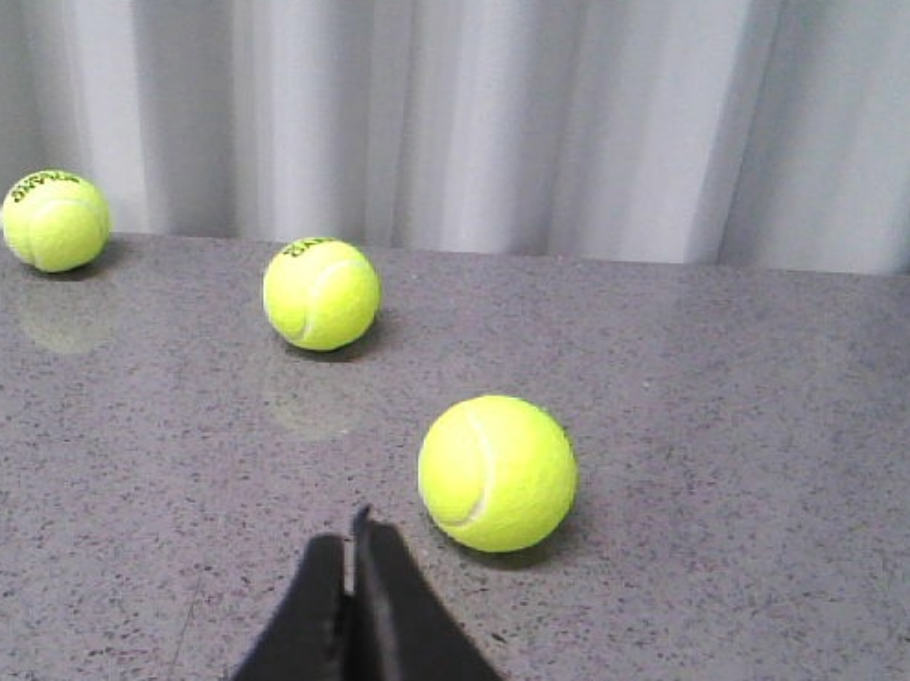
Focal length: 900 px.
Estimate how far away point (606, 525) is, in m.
0.416
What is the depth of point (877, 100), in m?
0.611
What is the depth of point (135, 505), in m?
0.418
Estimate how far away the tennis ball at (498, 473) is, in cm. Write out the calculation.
Real size ≈ 6.6 cm
Endpoints: (419, 473), (577, 473)
Apparent size = 577 - 419 = 158 px
Distance from the camera = focal length * real size / apparent size = 900 * 6.6 / 158 = 37.6 cm
